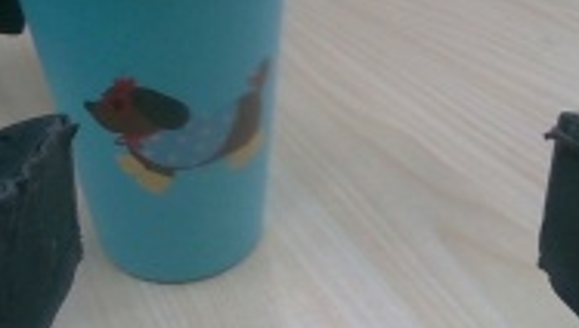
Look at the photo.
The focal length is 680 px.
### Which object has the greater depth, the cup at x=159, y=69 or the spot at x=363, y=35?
The spot at x=363, y=35

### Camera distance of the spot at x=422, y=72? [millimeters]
345 mm

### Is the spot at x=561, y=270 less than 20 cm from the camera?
Yes

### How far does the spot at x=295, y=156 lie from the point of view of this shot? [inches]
11.3 in

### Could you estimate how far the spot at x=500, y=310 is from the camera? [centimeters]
21.9 cm

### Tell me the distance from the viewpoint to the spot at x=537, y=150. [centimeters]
28.9 cm

